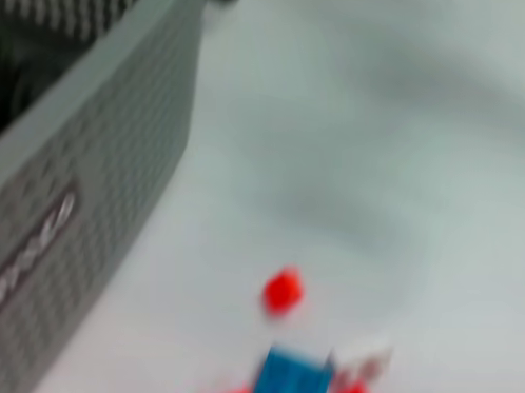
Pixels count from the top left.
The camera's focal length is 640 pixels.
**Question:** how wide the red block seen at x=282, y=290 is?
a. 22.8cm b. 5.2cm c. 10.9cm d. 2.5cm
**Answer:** d

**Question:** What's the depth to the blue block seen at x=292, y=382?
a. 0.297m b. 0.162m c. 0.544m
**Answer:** a

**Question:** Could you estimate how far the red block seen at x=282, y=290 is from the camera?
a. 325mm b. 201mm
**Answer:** a

